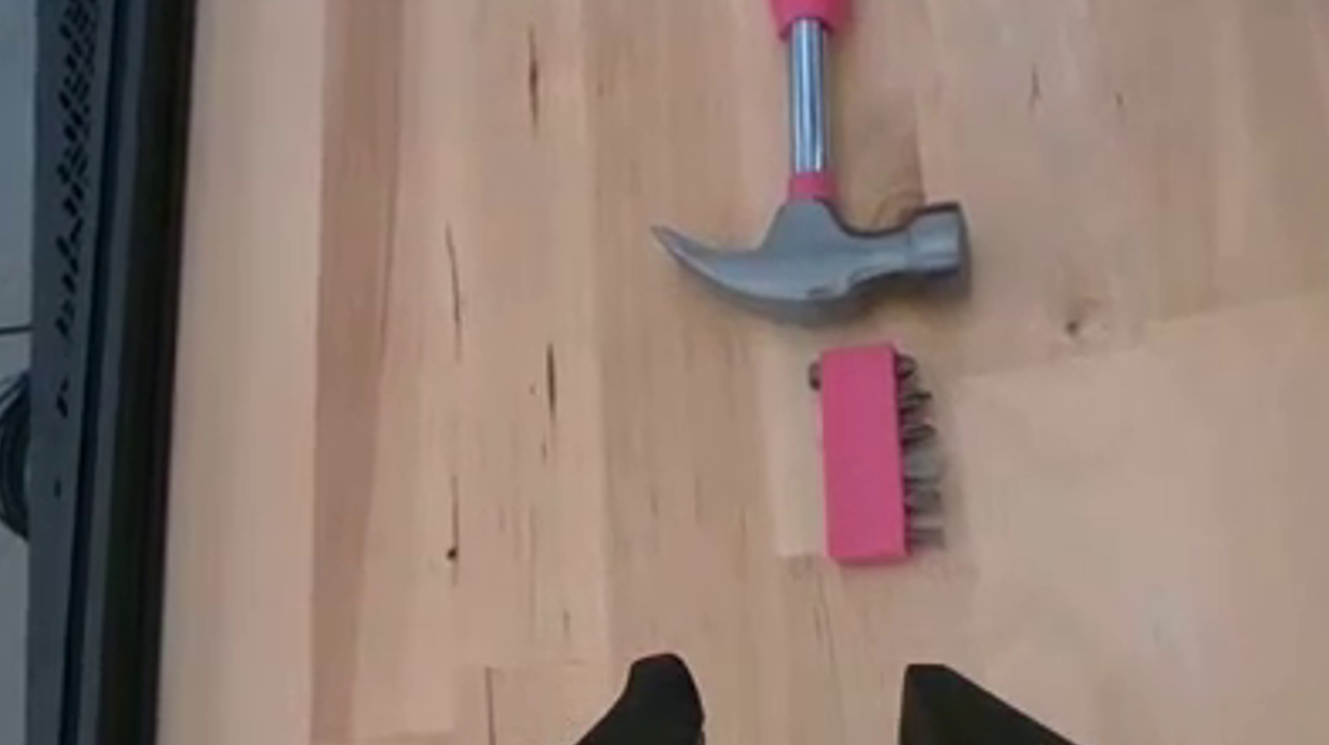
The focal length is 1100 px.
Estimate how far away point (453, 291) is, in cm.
30.2
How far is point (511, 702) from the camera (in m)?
0.271
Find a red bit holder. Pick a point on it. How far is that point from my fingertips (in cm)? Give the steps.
Where the fingertips would meet: at (824, 717), depth ≈ 11.0 cm
Red bit holder: at (875, 466), depth ≈ 24.6 cm
Forward = object depth − fingertip depth = 24.6 − 11.0 = 13.6 cm
Right of the fingertips ≈ 2.4 cm
Down from the fingertips ≈ -3.2 cm
Straight-line distance = √(forward² + right² + down²) = √(13.6² + 2.4² + (-3.2)²) = 14.2 cm
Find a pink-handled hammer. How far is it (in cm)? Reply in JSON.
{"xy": [807, 278], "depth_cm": 25.2}
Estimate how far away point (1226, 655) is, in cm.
22.2
